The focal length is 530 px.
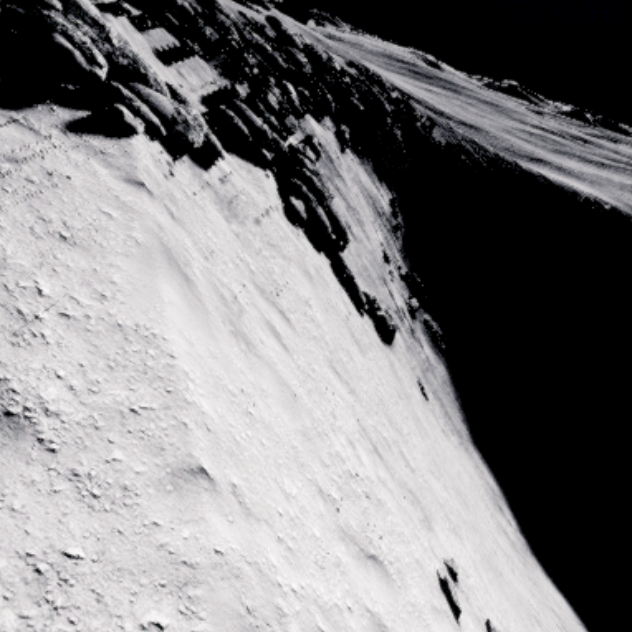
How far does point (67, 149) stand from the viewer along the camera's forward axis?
6.42 m

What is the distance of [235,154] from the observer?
12731 millimetres

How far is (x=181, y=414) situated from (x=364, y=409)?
6.82 metres

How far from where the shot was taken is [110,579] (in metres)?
3.30

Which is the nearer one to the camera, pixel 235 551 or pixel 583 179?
pixel 235 551

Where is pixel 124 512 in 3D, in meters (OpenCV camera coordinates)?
(-1.23, 1.25, 3.64)

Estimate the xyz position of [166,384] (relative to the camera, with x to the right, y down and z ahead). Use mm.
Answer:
(-1266, 563, 4677)

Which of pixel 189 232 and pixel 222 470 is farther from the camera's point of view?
pixel 189 232

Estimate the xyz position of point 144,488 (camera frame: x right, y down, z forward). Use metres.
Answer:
(-1.17, 1.17, 3.85)

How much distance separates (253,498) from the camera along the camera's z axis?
4.80 m

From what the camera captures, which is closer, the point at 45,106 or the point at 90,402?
the point at 90,402

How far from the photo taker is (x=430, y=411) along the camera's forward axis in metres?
17.9

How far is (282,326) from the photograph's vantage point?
29.1 ft

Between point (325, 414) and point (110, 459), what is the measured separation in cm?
472

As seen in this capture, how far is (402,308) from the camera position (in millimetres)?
20954

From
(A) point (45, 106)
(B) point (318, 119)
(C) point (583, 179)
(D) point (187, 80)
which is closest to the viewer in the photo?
(A) point (45, 106)

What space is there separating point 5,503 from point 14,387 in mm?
831

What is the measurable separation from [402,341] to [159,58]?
11663 mm

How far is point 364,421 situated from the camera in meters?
10.4

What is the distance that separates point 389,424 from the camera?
40.4 feet

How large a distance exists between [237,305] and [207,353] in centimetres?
191

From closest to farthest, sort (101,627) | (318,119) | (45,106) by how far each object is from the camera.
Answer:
(101,627), (45,106), (318,119)

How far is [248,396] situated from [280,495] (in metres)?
1.19
